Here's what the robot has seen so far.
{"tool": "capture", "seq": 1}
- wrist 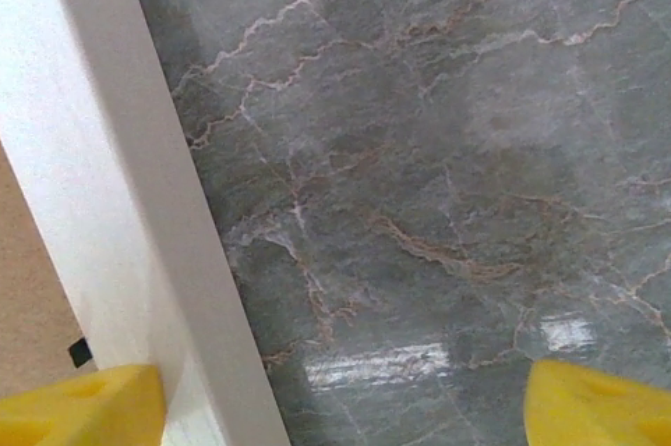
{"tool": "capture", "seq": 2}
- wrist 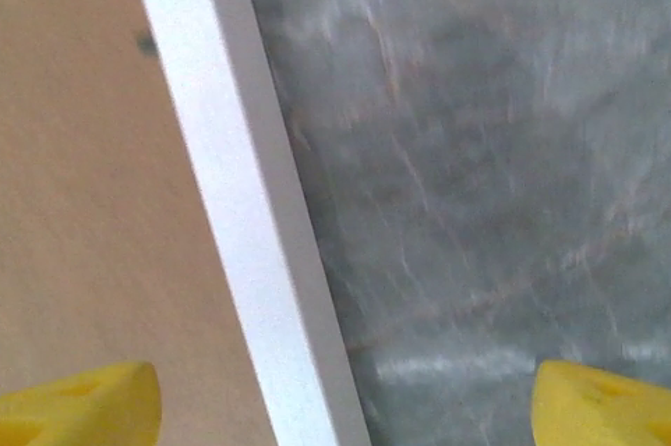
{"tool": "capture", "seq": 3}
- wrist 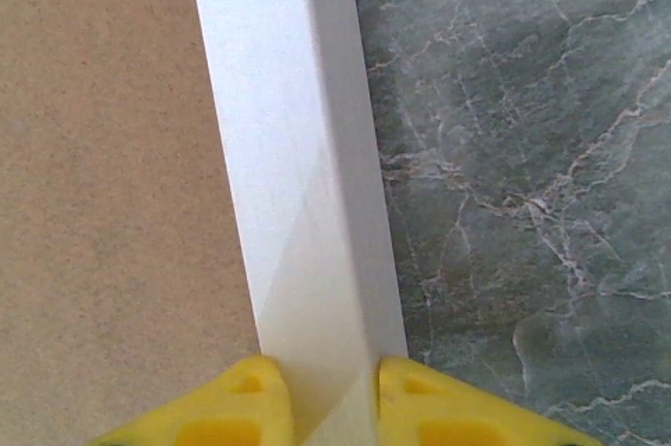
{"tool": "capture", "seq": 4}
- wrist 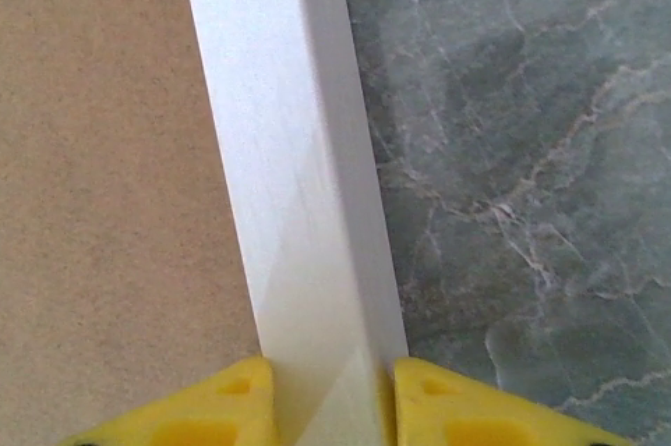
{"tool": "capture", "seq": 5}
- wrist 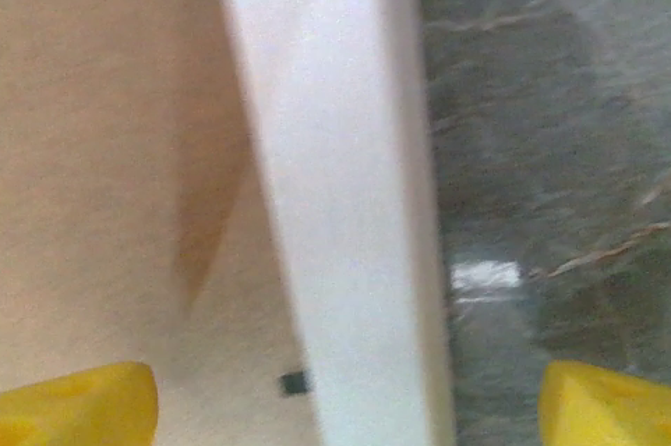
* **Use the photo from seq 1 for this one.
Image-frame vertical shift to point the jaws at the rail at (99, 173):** up
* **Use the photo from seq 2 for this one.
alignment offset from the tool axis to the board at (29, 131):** left: 10 cm / up: 1 cm
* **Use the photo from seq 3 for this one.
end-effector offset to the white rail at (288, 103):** left: 1 cm / up: 5 cm / forward: 1 cm
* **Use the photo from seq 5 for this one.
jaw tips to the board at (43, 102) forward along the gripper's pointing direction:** 3 cm
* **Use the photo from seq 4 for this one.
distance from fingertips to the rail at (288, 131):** 5 cm
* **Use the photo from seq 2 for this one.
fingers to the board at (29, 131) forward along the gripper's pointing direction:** 9 cm
